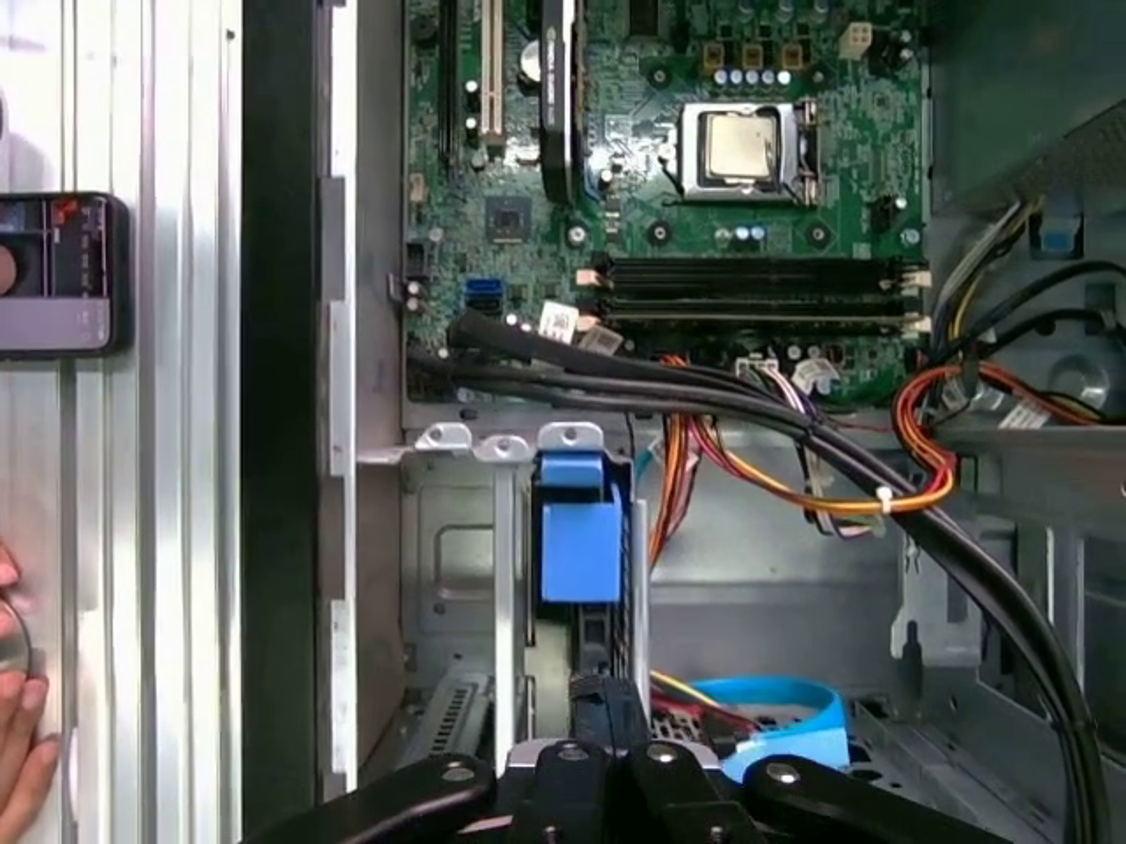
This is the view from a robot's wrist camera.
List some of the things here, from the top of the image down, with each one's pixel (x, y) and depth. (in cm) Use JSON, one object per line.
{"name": "green computer motherboard", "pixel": [662, 187], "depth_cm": 32.5}
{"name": "black cable bundle", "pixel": [586, 380], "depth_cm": 25.4}

